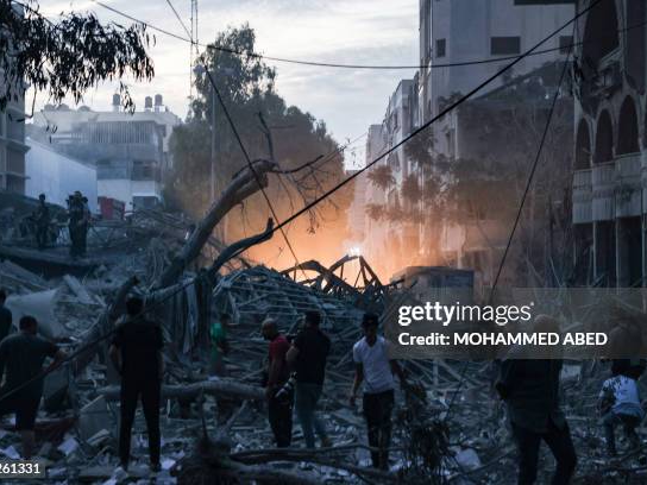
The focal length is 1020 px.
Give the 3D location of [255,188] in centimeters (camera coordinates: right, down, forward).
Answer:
(-111, -88, 1649)

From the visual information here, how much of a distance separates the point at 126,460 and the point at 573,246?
24.2 metres

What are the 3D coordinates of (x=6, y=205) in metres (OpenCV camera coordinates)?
(-10.95, -1.29, 35.07)

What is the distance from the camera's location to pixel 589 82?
28.3 m

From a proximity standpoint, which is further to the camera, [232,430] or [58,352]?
[232,430]

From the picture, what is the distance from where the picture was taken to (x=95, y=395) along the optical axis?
13970mm

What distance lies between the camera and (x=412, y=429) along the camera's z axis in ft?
25.1

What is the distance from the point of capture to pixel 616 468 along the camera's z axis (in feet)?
28.1

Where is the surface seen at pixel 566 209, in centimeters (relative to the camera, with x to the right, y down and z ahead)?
(817, -110, 3419)

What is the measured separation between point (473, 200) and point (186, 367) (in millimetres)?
30921

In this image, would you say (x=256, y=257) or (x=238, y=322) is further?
(x=256, y=257)

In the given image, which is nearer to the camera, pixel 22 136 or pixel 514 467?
pixel 514 467

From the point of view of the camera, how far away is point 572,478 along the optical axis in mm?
8752

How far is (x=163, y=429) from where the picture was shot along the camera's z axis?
12795 mm

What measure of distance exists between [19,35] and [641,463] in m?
8.31

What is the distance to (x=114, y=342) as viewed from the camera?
9.23 metres

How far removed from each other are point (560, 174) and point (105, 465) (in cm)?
3250

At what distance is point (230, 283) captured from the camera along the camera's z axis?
18.9 m

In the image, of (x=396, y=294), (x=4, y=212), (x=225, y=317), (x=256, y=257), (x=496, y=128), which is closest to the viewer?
(x=225, y=317)

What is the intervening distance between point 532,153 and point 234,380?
3028 cm

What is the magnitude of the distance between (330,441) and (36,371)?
3324 mm

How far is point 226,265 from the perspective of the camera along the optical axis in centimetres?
2916

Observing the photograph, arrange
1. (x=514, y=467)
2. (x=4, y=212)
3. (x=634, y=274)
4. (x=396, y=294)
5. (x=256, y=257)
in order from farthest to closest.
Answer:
(x=256, y=257), (x=4, y=212), (x=634, y=274), (x=396, y=294), (x=514, y=467)
